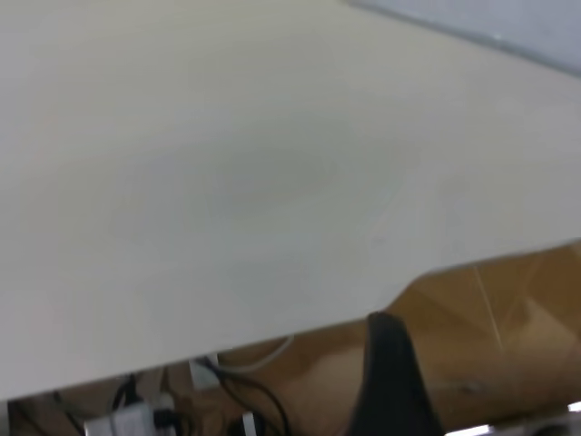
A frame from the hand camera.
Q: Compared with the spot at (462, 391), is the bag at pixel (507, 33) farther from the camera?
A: Nope
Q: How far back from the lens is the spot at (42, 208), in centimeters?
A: About 47.5 centimeters
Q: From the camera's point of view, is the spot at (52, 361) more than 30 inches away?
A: Nope
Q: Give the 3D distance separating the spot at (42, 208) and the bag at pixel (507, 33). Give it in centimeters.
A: About 43.6 centimeters
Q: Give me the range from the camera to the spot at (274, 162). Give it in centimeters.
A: About 48.2 centimeters
